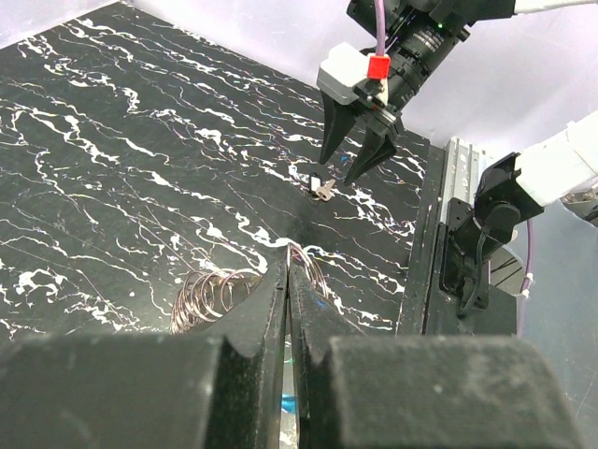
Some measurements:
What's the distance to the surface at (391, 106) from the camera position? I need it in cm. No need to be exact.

It's roughly 39 centimetres from the lens.

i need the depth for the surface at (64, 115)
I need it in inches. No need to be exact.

Roughly 20 inches.

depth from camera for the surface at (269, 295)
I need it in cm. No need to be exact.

I'd estimate 11 centimetres.

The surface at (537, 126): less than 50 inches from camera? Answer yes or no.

Yes.

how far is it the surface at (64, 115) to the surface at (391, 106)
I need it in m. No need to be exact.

Around 0.45 metres, point to point.

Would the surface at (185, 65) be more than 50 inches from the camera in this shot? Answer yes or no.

No.

